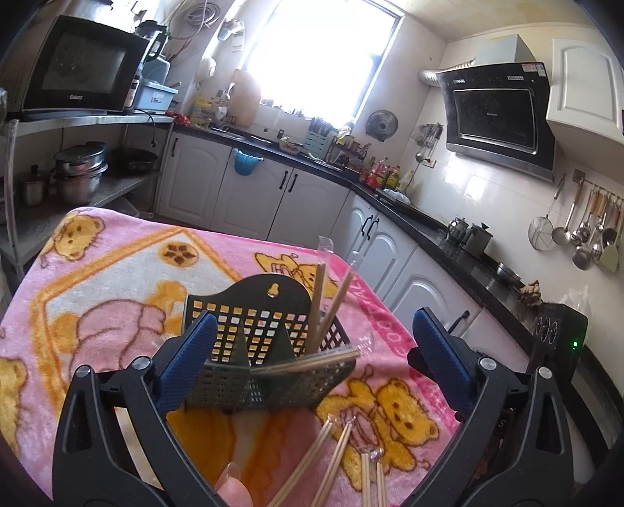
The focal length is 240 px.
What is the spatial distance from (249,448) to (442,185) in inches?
69.80

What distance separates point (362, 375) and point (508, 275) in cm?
84.2

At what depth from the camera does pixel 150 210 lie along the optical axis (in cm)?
131.0

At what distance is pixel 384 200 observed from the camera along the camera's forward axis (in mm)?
1368

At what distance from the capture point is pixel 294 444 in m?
0.214

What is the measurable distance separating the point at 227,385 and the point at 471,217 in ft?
4.866

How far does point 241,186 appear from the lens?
4.712 feet

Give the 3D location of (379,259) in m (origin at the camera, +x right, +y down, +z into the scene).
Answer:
(0.318, 0.048, 1.098)

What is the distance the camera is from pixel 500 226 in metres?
0.988

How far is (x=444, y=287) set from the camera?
0.688 meters

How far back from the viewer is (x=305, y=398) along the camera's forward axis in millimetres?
253

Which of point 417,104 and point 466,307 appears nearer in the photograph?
point 466,307

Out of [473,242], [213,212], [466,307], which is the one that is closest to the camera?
[466,307]

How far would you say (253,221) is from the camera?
61.73 inches

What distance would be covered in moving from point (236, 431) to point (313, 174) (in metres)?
1.457

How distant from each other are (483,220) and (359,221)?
2.444ft

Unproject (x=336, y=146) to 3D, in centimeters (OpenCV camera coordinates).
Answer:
(20.5, -84.2, 184.9)

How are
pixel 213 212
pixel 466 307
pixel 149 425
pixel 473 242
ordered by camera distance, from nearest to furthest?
1. pixel 149 425
2. pixel 466 307
3. pixel 473 242
4. pixel 213 212

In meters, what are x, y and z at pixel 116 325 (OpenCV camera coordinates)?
(-0.270, 0.106, 0.240)

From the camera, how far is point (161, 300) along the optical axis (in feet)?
1.061

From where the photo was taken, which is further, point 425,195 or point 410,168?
point 410,168

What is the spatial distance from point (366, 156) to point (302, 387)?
2.015 m

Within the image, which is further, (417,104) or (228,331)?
(417,104)
